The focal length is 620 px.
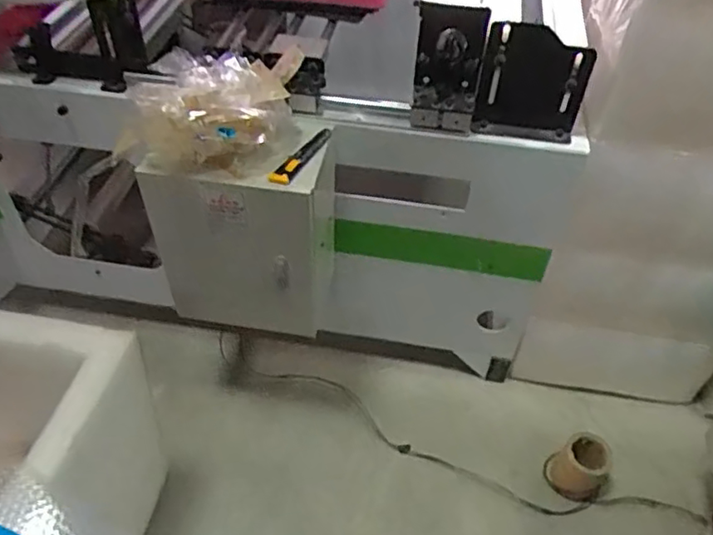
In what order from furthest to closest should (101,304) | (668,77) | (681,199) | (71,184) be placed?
(101,304) → (71,184) → (681,199) → (668,77)

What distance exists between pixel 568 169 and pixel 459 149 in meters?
0.200

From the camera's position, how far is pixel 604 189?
1.144 meters

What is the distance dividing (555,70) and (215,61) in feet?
1.850

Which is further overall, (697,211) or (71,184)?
(71,184)

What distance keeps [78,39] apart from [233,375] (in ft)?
2.875

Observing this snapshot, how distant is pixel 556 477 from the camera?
4.648 feet

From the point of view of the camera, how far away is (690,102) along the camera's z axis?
1.008 metres

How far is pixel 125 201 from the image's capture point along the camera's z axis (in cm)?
145.2

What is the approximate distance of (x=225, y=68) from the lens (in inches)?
39.62

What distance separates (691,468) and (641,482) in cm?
11.2

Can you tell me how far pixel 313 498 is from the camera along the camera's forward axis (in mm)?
1511

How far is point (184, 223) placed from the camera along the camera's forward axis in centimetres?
113.9

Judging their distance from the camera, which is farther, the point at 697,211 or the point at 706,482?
the point at 706,482

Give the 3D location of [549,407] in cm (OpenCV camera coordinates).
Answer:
(47.2, 34.2, 150.5)

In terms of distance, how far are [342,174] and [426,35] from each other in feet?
1.026

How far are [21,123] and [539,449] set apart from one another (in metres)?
1.337

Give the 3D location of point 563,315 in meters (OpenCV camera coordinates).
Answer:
(0.472, 0.109, 1.404)

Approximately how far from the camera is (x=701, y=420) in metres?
1.401

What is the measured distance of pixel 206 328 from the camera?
66.25 inches

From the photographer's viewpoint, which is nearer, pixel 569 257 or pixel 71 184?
pixel 569 257

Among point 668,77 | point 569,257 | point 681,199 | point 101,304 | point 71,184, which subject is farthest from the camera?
point 101,304

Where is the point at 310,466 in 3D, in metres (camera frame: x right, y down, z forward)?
(-0.115, 0.496, 1.535)
